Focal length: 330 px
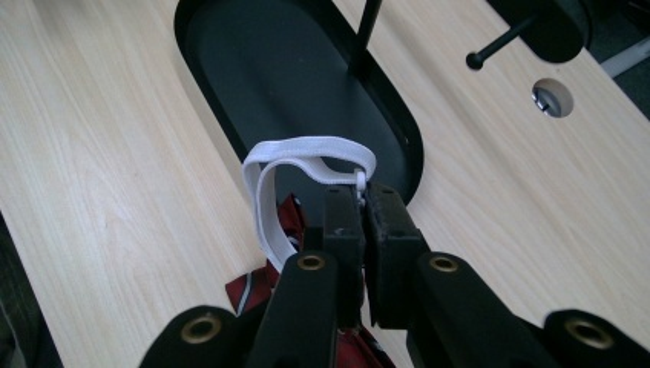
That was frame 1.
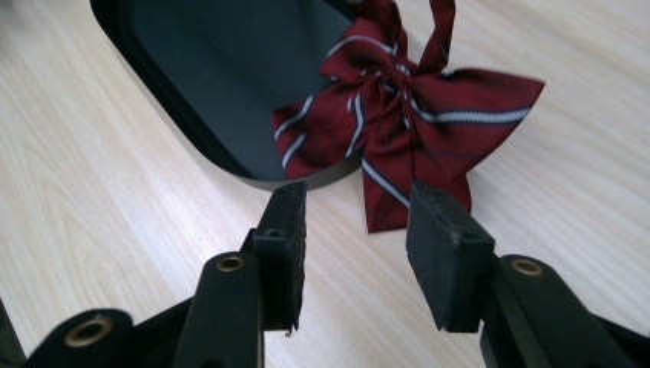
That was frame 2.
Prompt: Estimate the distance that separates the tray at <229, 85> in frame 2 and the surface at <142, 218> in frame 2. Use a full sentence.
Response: The distance from the tray at <229, 85> in frame 2 to the surface at <142, 218> in frame 2 is 118 mm.

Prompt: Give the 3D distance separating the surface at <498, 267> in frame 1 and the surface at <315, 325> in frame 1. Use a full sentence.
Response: The surface at <498, 267> in frame 1 and the surface at <315, 325> in frame 1 are 305 mm apart.

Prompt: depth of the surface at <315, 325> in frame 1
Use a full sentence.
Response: The z-distance from the camera to the surface at <315, 325> in frame 1 is 53 mm.

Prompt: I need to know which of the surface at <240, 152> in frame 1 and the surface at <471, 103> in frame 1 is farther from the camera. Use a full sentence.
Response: Comparing the surface at <471, 103> in frame 1 and the surface at <240, 152> in frame 1, the more distant object is the surface at <471, 103> in frame 1.

